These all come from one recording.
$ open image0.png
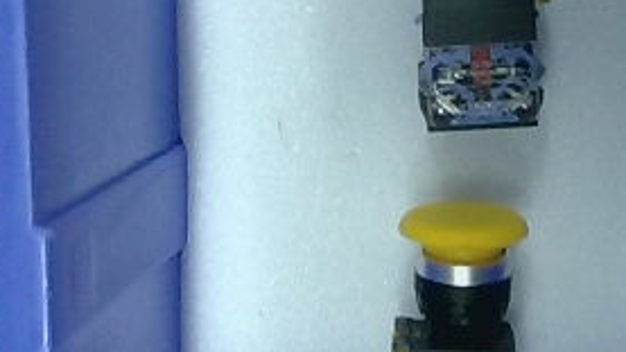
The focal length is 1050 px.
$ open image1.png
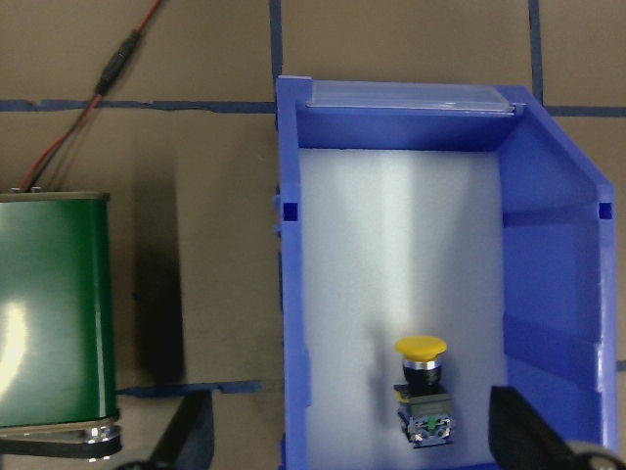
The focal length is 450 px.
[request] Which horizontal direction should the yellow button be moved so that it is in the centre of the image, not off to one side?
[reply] left
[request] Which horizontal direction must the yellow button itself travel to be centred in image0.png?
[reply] left
